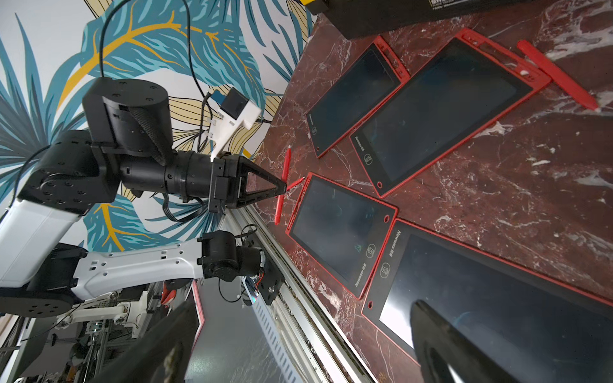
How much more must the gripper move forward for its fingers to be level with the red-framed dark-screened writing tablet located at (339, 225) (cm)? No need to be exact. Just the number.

26

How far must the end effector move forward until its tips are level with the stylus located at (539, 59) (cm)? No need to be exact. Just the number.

22

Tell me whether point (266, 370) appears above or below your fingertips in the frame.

below

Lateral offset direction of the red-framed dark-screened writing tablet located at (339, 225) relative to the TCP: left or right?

right

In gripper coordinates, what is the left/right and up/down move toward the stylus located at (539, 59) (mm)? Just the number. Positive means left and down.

(-268, -102)

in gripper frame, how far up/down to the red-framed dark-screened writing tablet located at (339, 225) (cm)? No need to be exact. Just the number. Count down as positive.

14

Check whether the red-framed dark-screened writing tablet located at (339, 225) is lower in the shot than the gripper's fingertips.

no

